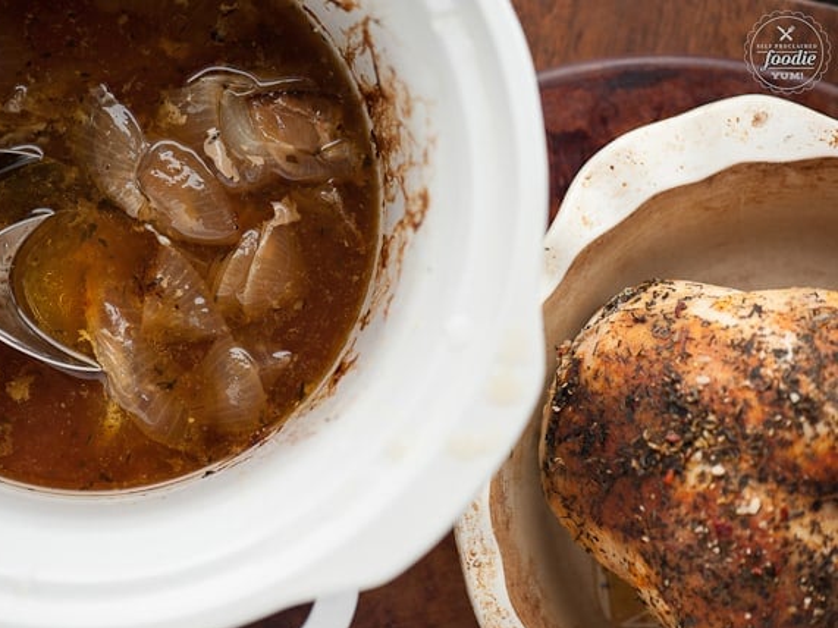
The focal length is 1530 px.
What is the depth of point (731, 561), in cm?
54.7
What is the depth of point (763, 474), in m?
0.548
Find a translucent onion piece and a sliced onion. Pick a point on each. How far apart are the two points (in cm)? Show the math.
Translucent onion piece: pixel (137, 366), depth: about 52.9 cm
Sliced onion: pixel (263, 128), depth: about 53.1 cm
Difference in the image plane: about 9.3 cm
Depth difference = 53.1 - 52.9 = 0.2 cm
Distance = sqrt(difference in the image plane^2 + depth difference^2) = sqrt(9.3^2 + 0.2^2) = 9.3 cm
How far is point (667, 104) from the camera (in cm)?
62.8
